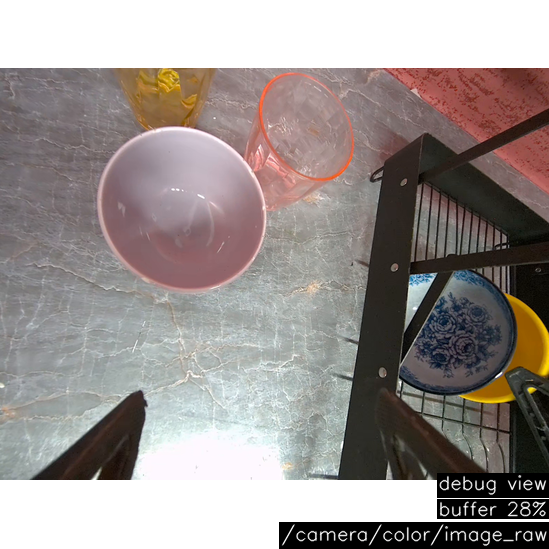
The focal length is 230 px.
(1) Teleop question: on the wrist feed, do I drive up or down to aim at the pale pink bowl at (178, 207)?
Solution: Up.
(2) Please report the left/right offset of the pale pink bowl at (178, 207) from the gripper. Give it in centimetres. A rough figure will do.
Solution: Left: 8 cm.
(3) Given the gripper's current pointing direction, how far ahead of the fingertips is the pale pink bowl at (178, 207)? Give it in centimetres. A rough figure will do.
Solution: 17 cm.
